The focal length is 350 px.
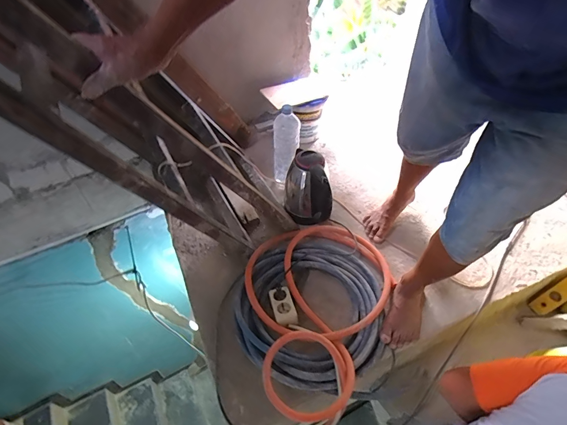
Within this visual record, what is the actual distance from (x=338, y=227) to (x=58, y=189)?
0.985m

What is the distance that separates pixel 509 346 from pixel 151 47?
1.212 meters

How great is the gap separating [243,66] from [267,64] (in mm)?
106

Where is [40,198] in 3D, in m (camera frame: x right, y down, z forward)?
(-0.849, -0.049, 1.218)

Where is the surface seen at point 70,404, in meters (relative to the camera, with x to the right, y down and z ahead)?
(-1.300, 1.173, 2.129)

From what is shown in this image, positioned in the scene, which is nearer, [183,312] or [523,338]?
[523,338]

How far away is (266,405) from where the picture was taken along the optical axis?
80.3cm

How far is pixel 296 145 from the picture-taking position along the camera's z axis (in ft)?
3.693

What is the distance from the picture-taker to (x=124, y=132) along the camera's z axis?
1.080 m

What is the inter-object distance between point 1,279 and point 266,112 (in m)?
1.215

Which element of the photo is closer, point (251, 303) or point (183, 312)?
point (251, 303)

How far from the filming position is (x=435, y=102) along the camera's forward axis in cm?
61.7

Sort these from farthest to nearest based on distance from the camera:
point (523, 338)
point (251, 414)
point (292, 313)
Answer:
point (523, 338) → point (292, 313) → point (251, 414)

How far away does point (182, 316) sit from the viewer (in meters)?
2.165

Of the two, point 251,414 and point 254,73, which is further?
point 254,73

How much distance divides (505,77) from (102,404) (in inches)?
108.23

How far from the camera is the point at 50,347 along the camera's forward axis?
1695mm

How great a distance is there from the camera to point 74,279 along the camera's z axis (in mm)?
1503

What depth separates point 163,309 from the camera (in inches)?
80.41

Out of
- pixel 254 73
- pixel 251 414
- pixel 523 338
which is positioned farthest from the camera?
pixel 254 73

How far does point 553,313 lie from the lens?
1.027m

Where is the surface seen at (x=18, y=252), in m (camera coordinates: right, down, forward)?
(-0.985, 0.149, 1.293)

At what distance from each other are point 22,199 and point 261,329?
0.942 m
